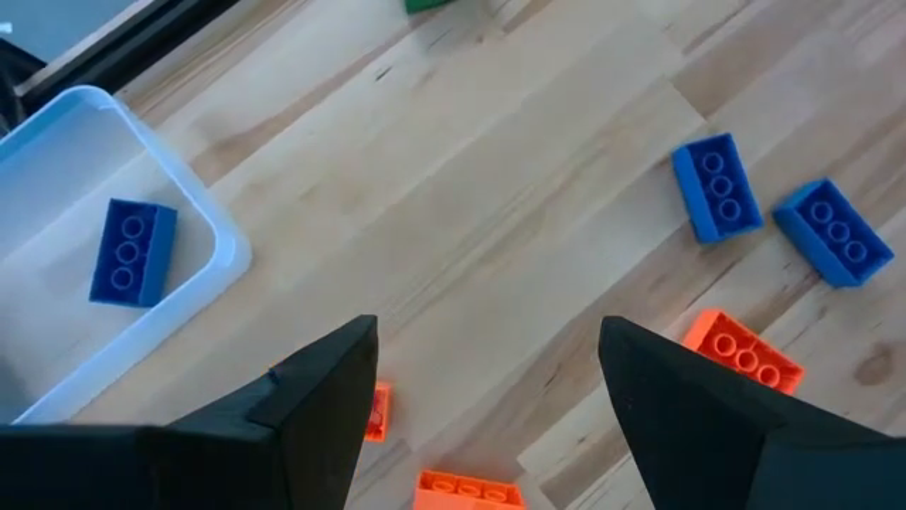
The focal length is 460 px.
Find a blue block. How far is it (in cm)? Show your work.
Pixel: (818, 220)
Endpoints: (795, 193), (868, 277)
Apparent size = √((868 - 795)² + (277 - 193)²) = 111 px
Physical size ≈ 6.8 cm
Depth = focal length · physical size / apparent size = 460 · 6.8 / 111 = 28.2 cm
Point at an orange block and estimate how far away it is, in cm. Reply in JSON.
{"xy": [718, 339], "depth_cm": 28.4}
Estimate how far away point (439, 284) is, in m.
0.300
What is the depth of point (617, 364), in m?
0.098
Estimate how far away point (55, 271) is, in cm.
29.7
